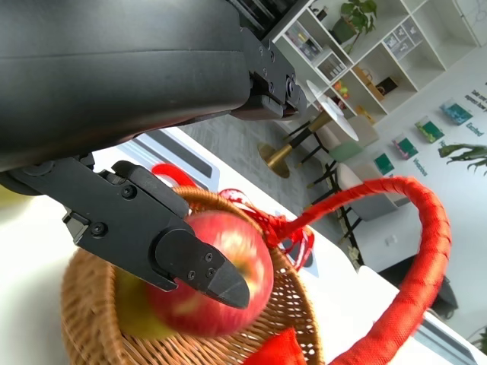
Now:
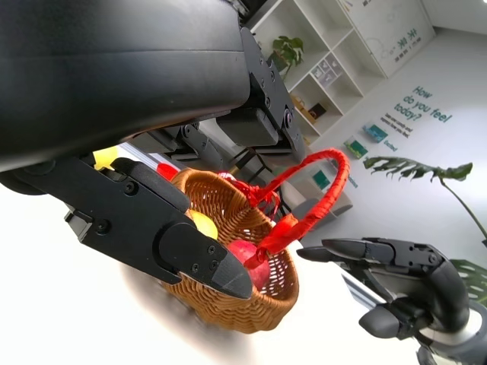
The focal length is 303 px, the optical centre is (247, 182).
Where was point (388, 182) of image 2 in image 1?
[468, 176]
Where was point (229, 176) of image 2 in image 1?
[240, 197]
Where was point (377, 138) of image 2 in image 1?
[458, 119]
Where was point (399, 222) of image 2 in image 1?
[476, 220]
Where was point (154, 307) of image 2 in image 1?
out of view
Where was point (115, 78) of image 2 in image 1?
on the gripper
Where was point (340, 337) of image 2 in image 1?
out of view
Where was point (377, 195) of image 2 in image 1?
[450, 187]
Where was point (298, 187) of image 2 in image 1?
[356, 171]
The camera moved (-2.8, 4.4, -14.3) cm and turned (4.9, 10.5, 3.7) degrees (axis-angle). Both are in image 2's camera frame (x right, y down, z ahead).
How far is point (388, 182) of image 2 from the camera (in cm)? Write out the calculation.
In image 1: (468, 176)
Lens distortion: small
Without the rotation = (468, 176) rotated by (-4.9, -10.5, -3.7) degrees = (392, 190)
Parallax in y = 190 - 182 = 8 px, too small to triangulate
Estimated depth ≈ 300.3 cm
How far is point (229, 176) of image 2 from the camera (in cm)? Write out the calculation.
In image 1: (240, 197)
Lens distortion: small
Without the rotation = (240, 197) rotated by (-4.9, -10.5, -3.7) degrees = (185, 226)
Parallax in y = 226 - 176 = 50 px
Pixels from centre = 226 - 182 = 44 px
Depth = (focal length * move down - pixels from centre * move ahead) / parallax = (303 * 4.4 - 44 * (-14.3)) / 50 = (1333.2 - (-629.2)) / 50 = 1962.4 / 50 = 39.2 cm
